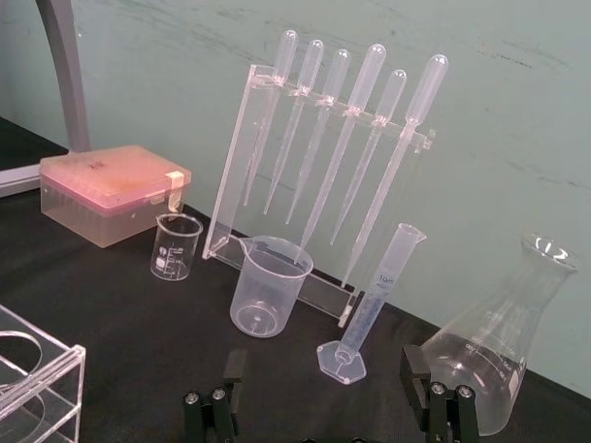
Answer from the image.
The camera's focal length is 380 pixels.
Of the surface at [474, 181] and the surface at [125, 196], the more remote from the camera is the surface at [474, 181].
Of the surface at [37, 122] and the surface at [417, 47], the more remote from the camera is the surface at [37, 122].
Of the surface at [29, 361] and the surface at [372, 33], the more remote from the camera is the surface at [372, 33].
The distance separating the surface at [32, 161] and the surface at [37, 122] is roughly 54 centimetres.
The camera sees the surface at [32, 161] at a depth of 44 centimetres.
